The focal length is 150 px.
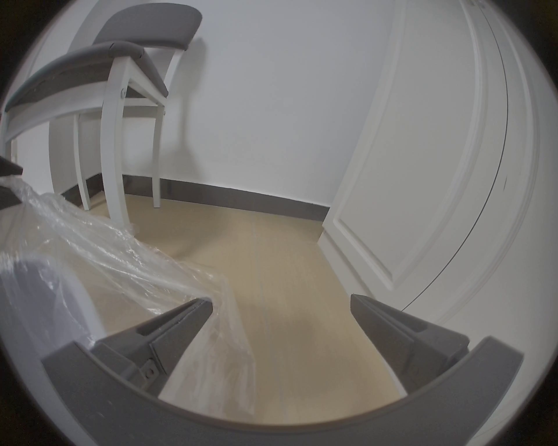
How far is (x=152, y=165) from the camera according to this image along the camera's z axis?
1.377ft

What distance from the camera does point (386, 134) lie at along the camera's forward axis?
31.2 cm

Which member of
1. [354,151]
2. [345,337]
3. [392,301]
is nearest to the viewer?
[392,301]

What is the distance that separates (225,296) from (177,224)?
1.073 feet

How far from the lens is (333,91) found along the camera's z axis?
1.588 feet

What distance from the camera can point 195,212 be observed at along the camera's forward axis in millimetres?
566

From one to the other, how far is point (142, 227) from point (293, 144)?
25.70 inches

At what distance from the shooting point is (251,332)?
262 mm

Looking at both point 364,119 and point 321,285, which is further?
point 364,119

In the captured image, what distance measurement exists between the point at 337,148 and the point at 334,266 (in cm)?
52.4

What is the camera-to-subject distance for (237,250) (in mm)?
462

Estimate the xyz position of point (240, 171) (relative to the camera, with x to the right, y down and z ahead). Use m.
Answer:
(-0.164, -0.223, 0.607)

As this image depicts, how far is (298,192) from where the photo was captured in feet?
2.36

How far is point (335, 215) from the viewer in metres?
0.51

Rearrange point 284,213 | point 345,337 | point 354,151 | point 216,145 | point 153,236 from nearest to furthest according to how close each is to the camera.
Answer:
1. point 345,337
2. point 153,236
3. point 354,151
4. point 216,145
5. point 284,213

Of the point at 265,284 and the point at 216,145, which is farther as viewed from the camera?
the point at 216,145

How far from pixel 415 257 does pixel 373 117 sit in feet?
1.34

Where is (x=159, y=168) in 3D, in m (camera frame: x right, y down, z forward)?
(-0.436, -0.203, 0.437)

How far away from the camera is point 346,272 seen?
43.3 centimetres

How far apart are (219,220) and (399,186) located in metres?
0.59

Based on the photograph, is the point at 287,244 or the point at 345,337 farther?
the point at 287,244

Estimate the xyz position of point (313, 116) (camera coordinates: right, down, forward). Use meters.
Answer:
(0.144, -0.447, 0.537)

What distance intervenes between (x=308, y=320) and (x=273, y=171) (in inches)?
22.37
